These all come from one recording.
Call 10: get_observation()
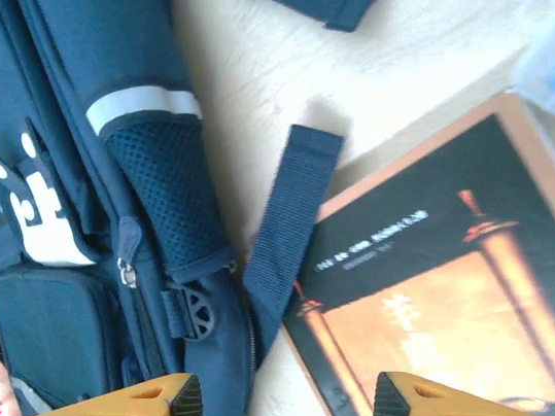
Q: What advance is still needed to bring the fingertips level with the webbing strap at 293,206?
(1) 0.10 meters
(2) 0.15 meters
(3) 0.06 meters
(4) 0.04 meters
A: (1)
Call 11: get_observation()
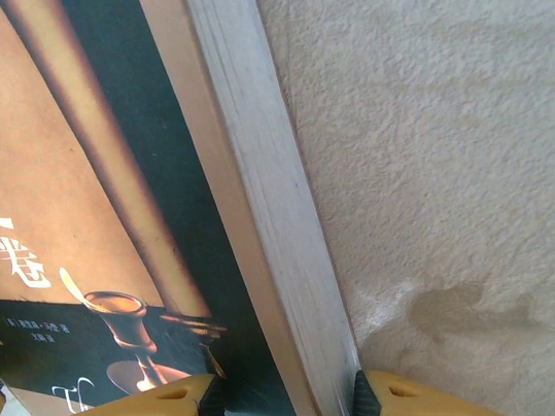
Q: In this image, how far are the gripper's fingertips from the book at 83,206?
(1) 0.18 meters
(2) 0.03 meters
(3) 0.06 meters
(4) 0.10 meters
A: (3)
